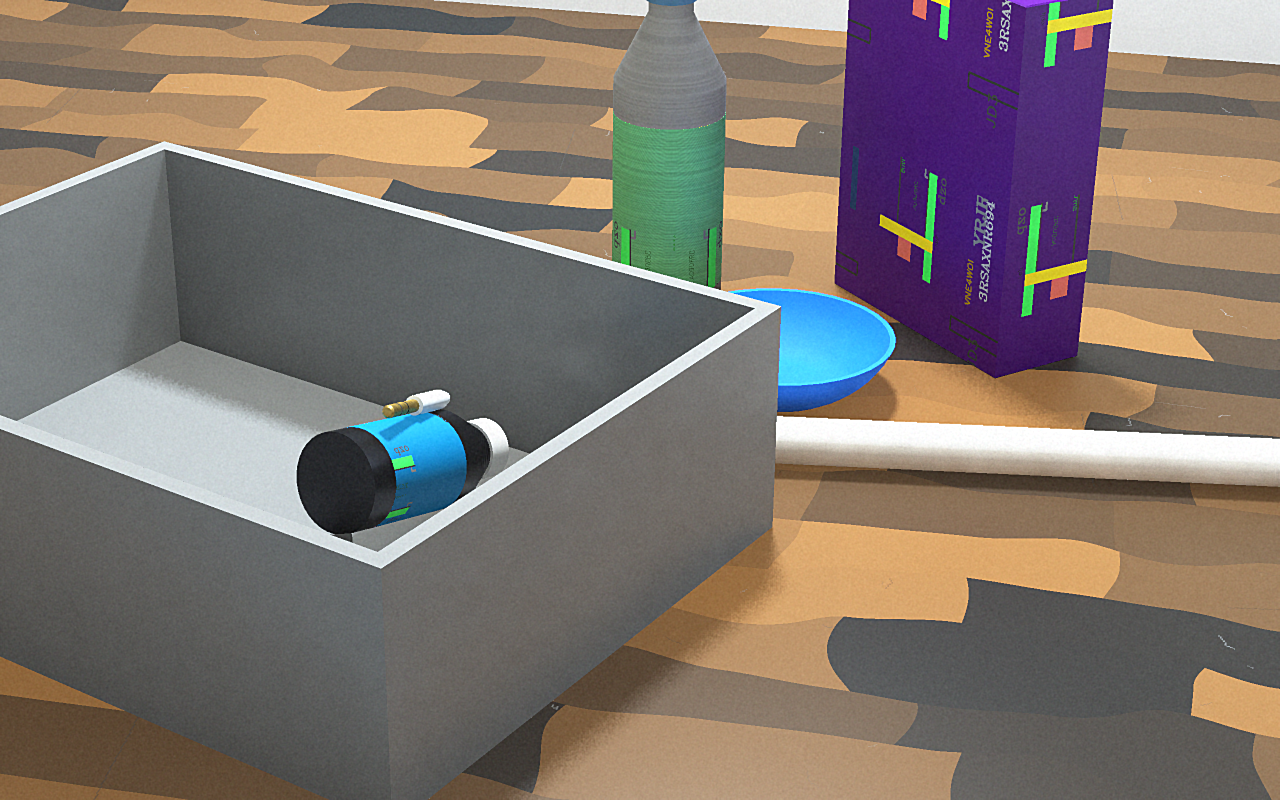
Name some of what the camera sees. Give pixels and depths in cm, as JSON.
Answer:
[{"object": "bottle", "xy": [396, 468], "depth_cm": 109.4}]

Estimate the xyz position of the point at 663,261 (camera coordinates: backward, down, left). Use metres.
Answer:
(-1.375, -0.081, -0.014)

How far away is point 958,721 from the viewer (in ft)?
3.32

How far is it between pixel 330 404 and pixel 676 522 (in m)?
0.28

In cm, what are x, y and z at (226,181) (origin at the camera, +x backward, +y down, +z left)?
(-128.1, -12.0, 22.6)

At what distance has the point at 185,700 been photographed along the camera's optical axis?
3.238ft

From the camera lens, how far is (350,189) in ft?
5.18

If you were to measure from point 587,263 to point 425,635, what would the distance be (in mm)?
289

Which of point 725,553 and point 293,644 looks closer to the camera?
point 293,644

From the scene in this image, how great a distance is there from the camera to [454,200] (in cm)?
156.3

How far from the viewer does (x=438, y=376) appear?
1.25 meters

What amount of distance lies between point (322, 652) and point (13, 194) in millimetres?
742

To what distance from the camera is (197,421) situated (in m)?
1.26

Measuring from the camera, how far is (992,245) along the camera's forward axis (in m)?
1.30

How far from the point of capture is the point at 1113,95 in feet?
5.82

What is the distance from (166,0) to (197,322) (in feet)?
2.34

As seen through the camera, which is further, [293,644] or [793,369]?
[793,369]

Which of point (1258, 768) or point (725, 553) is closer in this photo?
point (1258, 768)
